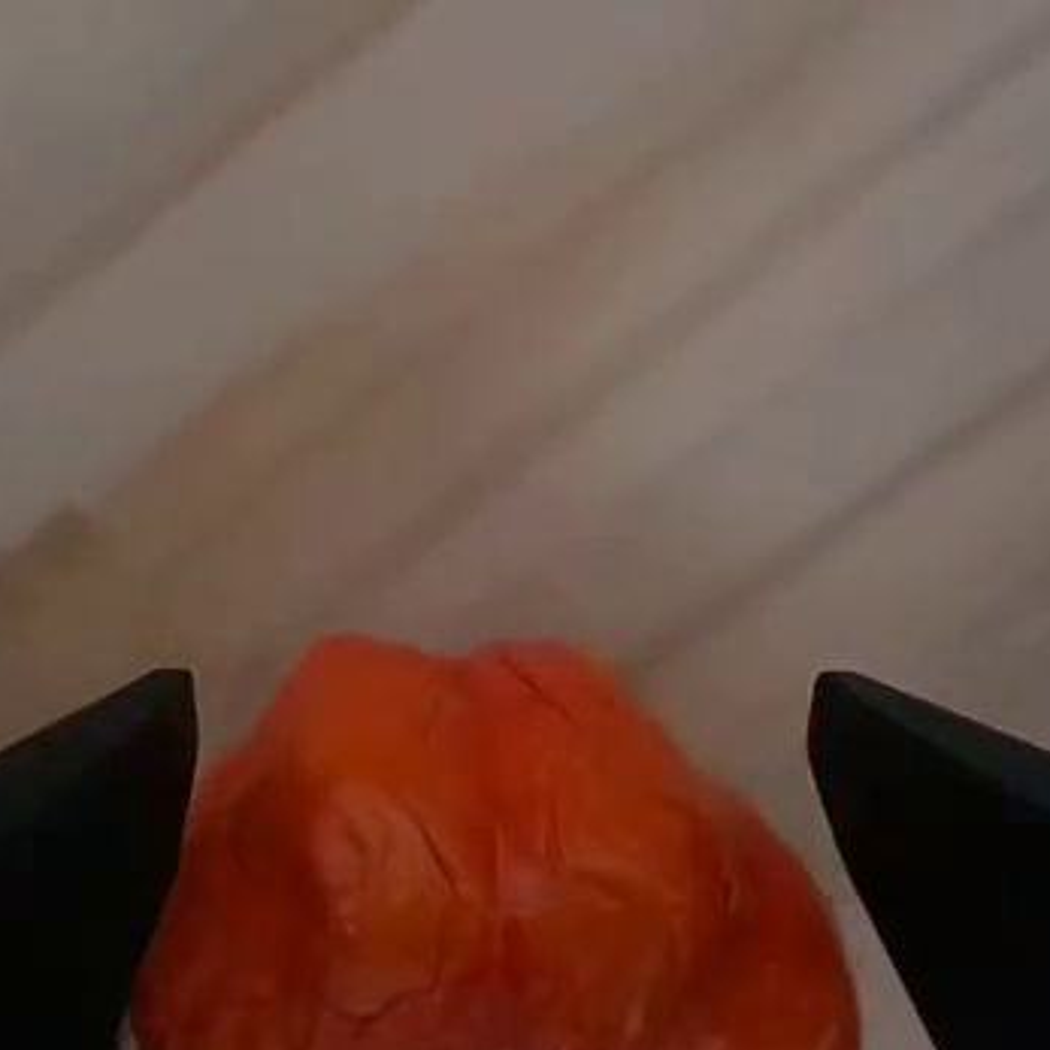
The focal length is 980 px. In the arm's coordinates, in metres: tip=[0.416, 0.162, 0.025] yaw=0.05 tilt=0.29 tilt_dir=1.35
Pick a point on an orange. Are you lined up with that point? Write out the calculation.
Orange: pixel (482, 863)
Spot straight below the gripper: (517, 724)
Offset right in the image ≈ -0.007 m
Offset up in the image ≈ -0.008 m
Image right, in the arm's axes = (cos(yaw), sin(yaw)) = (cos(0.05), sin(0.05)) = (0.999, 0.050)
Image up, in the arm's axes = (-sin(yaw), cos(yaw)) = (-0.050, 0.999)
Move = offset right × image right + offset up × image up = -0.007 × (0.999, 0.050) + (-0.008) × (-0.050, 0.999) = (-0.007, -0.008) m
Target = tip + move = (0.416, 0.162) + (-0.007, -0.008) = (0.409, 0.154) m
Distance to move = √((-0.007)² + (-0.008)²) = 0.011 m
Lined up (within 0.02 m)? 0.011 < 0.02, so yes
